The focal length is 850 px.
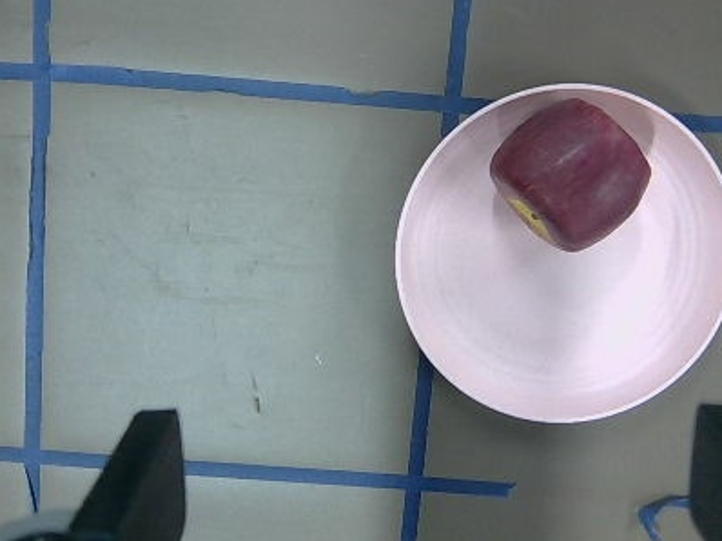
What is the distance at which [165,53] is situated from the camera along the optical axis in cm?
48.7

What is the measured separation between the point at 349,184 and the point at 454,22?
0.11m

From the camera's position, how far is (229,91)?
1.613 feet

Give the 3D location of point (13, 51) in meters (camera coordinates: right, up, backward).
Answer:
(-0.200, 0.126, -0.486)

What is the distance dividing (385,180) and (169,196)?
5.06 inches

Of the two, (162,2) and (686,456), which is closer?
(162,2)

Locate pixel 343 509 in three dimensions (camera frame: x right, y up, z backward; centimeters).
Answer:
(-1.1, -15.1, -54.7)

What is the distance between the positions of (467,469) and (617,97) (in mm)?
246

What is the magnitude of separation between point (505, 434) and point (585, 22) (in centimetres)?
25.5

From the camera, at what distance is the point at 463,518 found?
54.9cm

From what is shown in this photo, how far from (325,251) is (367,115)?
85 mm

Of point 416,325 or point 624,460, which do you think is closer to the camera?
point 416,325

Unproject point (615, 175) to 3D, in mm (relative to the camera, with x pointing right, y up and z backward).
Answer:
(129, 48, -426)

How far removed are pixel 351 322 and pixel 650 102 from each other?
0.22 metres

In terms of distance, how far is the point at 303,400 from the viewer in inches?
20.93

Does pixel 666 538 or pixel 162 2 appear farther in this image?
pixel 666 538

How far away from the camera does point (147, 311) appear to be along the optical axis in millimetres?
519

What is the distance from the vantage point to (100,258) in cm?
51.3

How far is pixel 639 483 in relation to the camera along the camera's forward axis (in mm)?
544

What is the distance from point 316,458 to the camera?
540mm

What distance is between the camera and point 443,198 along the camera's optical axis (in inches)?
19.56
